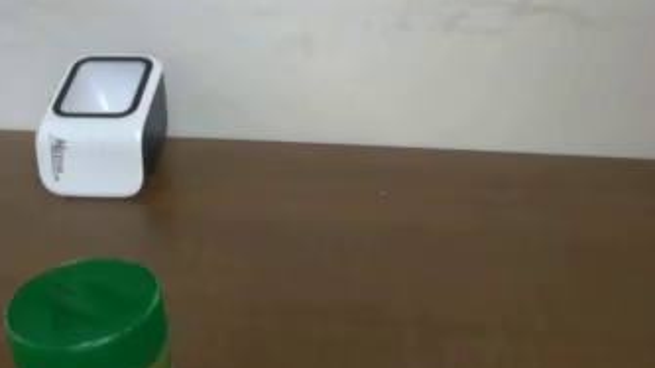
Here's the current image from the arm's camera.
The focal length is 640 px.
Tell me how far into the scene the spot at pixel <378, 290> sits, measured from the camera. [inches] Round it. Around 17 inches.
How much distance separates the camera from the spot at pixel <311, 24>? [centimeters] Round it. 60 centimeters, roughly.
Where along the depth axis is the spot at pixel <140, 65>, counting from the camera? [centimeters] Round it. 58 centimeters, roughly.
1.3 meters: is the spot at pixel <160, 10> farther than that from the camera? No.
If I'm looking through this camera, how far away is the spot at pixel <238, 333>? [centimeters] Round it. About 38 centimeters.
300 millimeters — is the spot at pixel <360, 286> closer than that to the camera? No.
